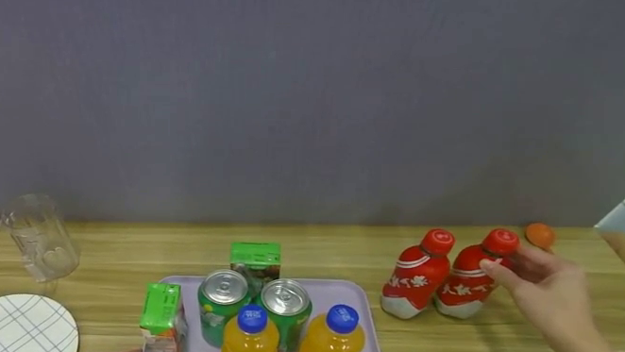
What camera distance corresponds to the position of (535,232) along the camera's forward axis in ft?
2.49

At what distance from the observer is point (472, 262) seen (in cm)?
55.6

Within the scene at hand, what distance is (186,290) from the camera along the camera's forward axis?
57.3 cm

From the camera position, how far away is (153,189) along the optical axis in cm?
61.8

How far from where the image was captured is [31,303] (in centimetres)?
51.4

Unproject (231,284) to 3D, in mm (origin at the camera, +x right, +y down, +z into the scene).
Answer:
(-91, 138, 477)

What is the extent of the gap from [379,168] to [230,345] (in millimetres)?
346

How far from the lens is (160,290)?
459 mm

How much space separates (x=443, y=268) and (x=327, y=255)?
0.608ft

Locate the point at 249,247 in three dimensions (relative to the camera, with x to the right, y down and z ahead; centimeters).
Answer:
(-7.7, 10.0, 53.1)

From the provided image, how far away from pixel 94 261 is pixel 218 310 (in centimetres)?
26.7

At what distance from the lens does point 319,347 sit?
0.44m

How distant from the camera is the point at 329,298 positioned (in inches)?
23.13

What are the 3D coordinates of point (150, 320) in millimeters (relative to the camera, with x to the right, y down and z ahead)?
(-175, 176, 430)

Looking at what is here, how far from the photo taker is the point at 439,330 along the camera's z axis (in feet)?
1.97
